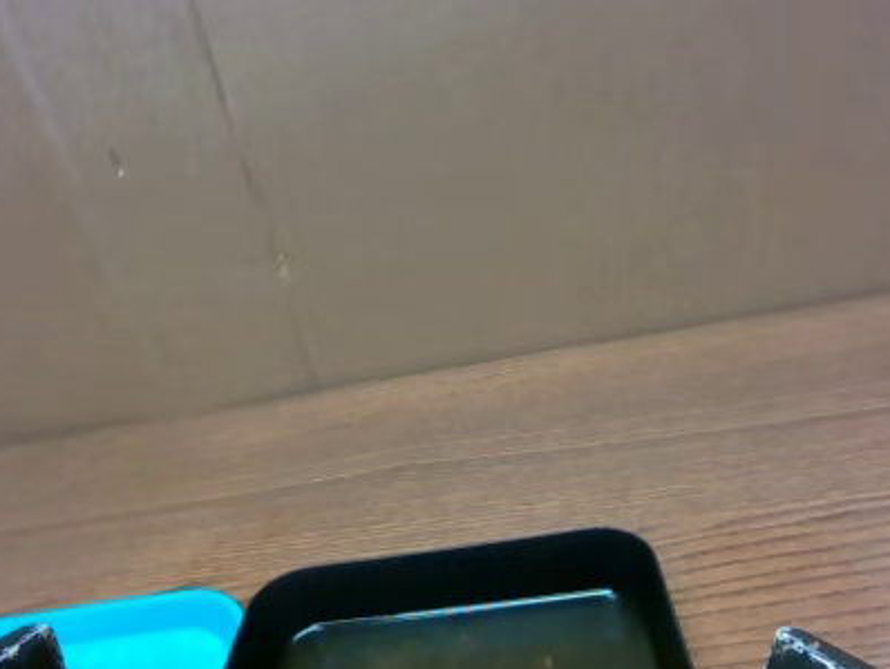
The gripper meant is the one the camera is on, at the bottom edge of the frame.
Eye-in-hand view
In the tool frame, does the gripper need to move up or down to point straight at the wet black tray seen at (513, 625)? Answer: down
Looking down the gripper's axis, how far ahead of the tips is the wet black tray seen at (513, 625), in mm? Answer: approx. 196 mm
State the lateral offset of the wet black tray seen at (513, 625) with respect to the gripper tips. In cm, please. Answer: 5 cm right
